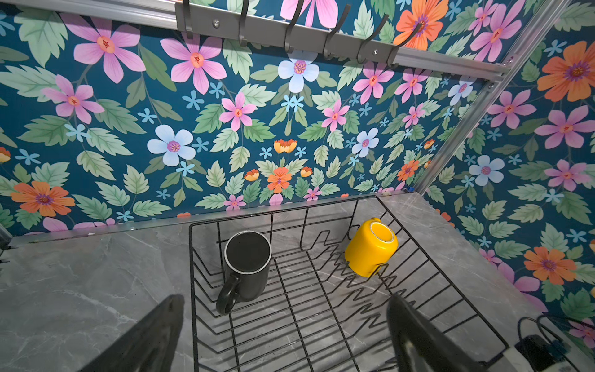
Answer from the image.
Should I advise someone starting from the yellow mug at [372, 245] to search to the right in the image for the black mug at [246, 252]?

No.

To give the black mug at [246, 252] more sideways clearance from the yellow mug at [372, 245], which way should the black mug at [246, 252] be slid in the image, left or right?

Left.

